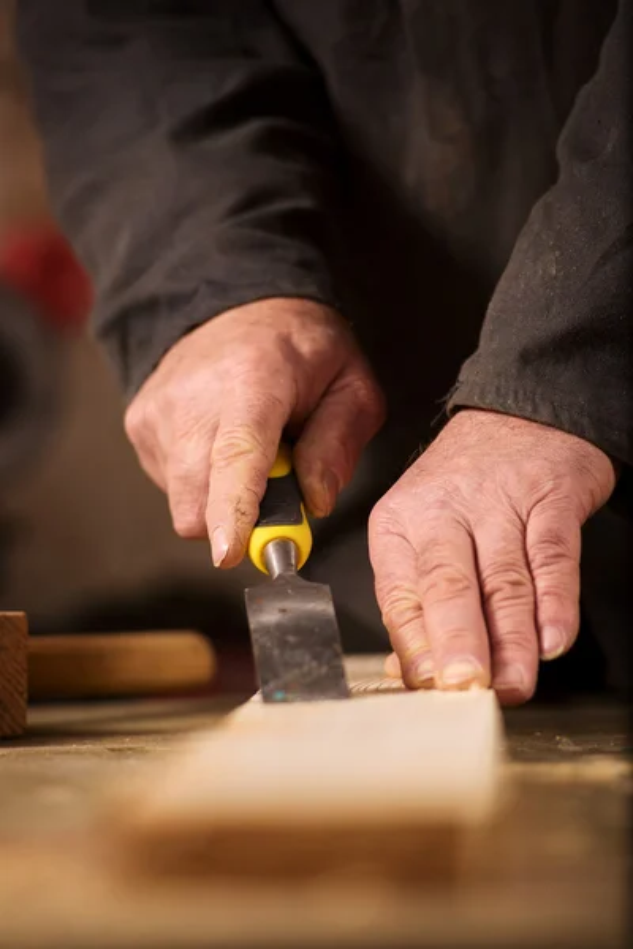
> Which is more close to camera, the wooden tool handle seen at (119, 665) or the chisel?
the chisel
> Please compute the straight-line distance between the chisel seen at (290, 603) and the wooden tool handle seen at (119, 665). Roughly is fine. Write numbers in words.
twenty-six centimetres
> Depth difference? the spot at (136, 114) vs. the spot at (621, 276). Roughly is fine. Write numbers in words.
twenty-five centimetres
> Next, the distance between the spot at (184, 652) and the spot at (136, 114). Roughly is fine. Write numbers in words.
thirty-three centimetres
